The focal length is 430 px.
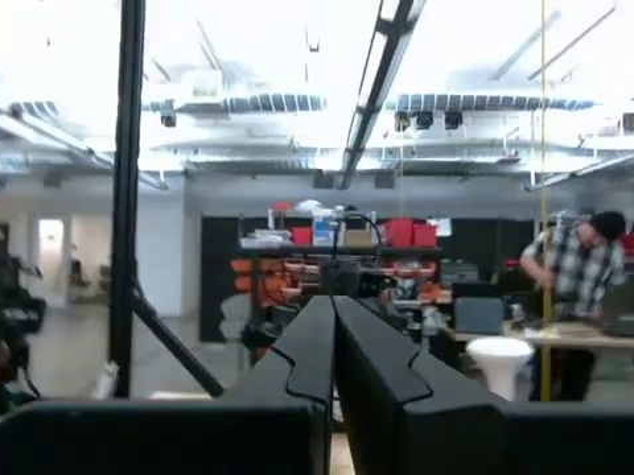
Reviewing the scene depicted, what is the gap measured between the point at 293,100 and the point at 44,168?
2725mm

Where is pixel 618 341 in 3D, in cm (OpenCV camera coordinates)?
(149.8, 51.6, 221.3)

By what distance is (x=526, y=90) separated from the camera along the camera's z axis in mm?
3534

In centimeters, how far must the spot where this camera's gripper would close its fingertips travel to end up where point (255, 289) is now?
255.1

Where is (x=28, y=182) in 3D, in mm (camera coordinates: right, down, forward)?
(-3001, -572, 4222)

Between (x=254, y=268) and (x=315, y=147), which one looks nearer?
(x=254, y=268)

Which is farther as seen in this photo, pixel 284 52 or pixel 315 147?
pixel 315 147

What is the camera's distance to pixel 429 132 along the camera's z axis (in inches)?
165.53

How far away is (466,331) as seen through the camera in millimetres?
2258

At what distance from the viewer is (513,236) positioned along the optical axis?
15.068 feet

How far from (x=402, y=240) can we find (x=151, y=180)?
10.523ft

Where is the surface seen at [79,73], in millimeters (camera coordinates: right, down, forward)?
(-1928, -1338, 3333)

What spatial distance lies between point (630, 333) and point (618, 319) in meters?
0.083

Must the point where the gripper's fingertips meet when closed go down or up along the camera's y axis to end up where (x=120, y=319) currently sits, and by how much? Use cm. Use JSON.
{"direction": "down", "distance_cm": 12.9}

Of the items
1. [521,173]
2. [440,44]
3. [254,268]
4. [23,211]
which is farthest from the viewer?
[521,173]

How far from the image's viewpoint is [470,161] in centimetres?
452.5

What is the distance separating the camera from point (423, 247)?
2328mm

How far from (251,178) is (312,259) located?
2526 mm

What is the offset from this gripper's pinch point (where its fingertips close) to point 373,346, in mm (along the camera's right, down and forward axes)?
(7, 0, -34)

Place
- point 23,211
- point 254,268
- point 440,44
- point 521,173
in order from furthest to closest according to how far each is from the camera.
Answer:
point 521,173, point 23,211, point 440,44, point 254,268

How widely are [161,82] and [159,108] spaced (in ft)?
0.801

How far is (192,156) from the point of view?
167.28 inches

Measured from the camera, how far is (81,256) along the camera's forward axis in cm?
422.0

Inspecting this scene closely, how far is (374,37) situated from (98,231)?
10.586 ft

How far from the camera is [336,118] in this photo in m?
4.049

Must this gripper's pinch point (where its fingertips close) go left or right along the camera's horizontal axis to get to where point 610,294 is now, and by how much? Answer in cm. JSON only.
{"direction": "right", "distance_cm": 159.6}

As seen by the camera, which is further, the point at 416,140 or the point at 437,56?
the point at 416,140
